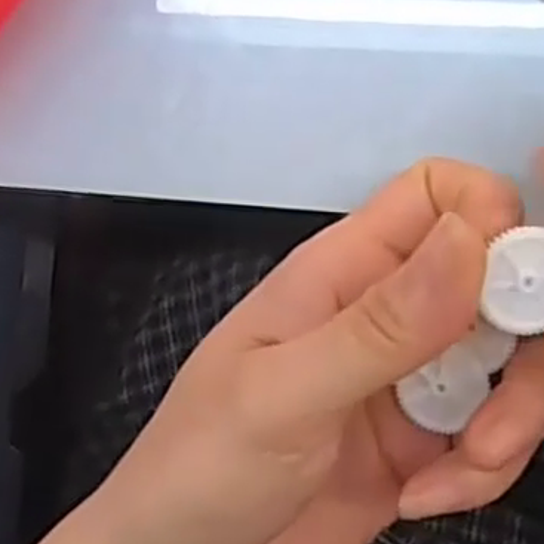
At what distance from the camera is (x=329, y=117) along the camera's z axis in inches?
10.49

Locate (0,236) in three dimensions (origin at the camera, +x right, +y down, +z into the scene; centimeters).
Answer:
(-10.8, -1.4, 38.1)

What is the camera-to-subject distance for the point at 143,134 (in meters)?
0.272

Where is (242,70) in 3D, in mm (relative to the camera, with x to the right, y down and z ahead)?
(-8, -56, 264)

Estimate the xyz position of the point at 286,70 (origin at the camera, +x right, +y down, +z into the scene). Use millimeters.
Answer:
(4, -55, 264)

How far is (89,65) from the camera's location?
26.3 centimetres

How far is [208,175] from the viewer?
278 mm

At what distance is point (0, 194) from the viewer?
377 mm

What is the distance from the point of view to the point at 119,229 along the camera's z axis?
47.2 centimetres

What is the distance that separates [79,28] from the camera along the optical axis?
0.260 metres

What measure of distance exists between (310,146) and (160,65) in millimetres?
47

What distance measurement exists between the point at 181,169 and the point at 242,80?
0.104 feet

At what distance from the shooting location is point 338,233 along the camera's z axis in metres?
0.238

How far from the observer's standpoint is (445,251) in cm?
19.4
